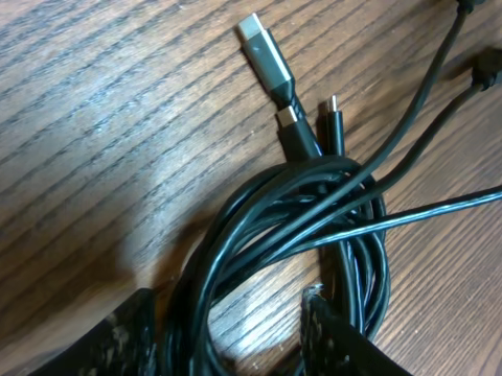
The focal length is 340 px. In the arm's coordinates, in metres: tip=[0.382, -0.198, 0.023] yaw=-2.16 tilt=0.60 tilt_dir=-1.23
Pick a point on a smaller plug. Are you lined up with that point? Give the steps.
Smaller plug: at (494, 63)
Spot straight below the gripper: (219, 300)
Offset right in the image ~ 0.159 m
Offset up in the image ~ 0.103 m
Image right, in the arm's axes = (cos(yaw), sin(yaw)) = (cos(-2.16), sin(-2.16)) = (-0.556, -0.831)
Image up, in the arm's axes = (-sin(yaw), cos(yaw)) = (0.831, -0.556)
Move = offset right * image right + offset up * image up = 0.159 * (-0.556, -0.831) + 0.103 * (0.831, -0.556) = (-0.003, -0.189) m
New position = tip + move = (0.382, -0.198) + (-0.003, -0.189) = (0.379, -0.387) m
Length of the move = sqrt((-0.003)**2 + (-0.189)**2) = 0.189 m
Lined up (within 0.02 m)? 0.189 >= 0.02, so no
